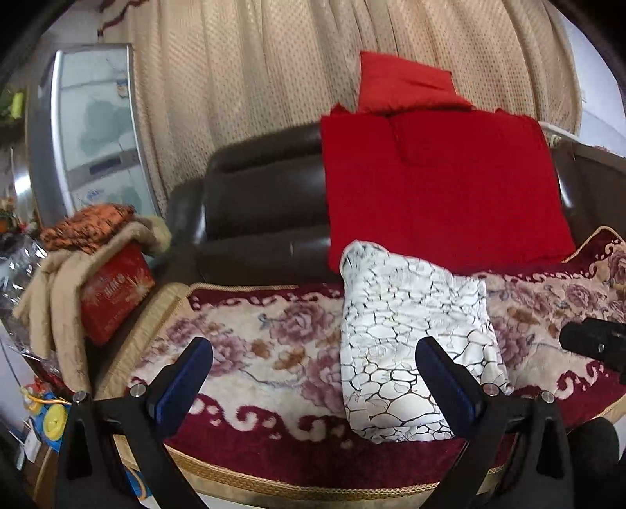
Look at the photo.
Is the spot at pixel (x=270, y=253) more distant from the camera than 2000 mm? No.
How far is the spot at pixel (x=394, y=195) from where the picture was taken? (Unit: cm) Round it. Around 64 cm.
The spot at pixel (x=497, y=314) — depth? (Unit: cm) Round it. Around 37 cm.
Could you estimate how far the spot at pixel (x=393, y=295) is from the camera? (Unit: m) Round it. Around 0.39 m.
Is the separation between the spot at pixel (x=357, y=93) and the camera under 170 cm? Yes.
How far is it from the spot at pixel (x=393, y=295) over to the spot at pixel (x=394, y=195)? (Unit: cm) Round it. Around 37 cm.
